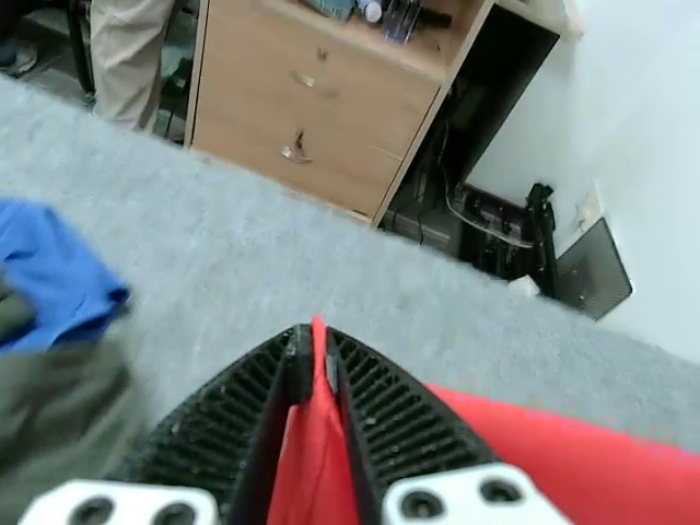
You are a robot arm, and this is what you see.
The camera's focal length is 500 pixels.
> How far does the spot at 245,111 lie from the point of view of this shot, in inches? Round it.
Roughly 46 in.
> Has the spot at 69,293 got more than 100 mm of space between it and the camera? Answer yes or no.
Yes.
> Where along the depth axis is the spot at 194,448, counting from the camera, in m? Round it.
Close to 0.09 m.
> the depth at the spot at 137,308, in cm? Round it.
35 cm, roughly.
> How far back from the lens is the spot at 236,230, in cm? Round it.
42 cm.
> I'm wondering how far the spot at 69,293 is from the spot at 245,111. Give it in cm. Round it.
91 cm or so.
